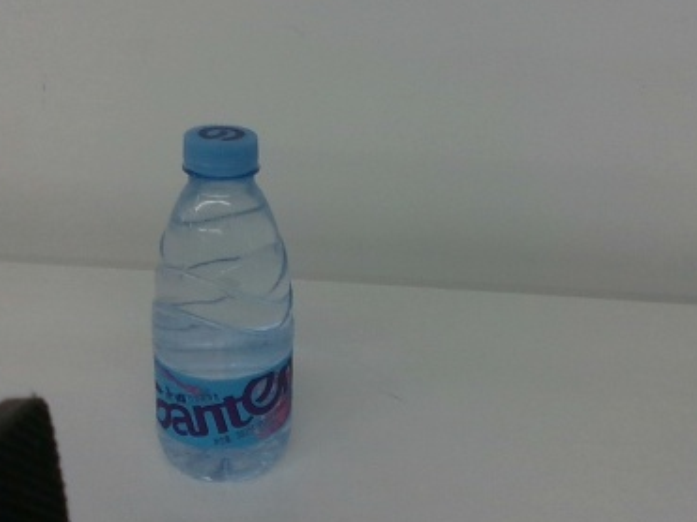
What depth does the camera see the surface at (297, 271) at?
1. 2369mm
2. 665mm
3. 1255mm
4. 4473mm
=> 2. 665mm
Pick the farther one: the surface at (294, 230) or the surface at (634, 400).
1. the surface at (294, 230)
2. the surface at (634, 400)
=> 1. the surface at (294, 230)
The surface at (149, 96) — depth?
1. 1072mm
2. 1894mm
3. 343mm
4. 607mm
=> 4. 607mm
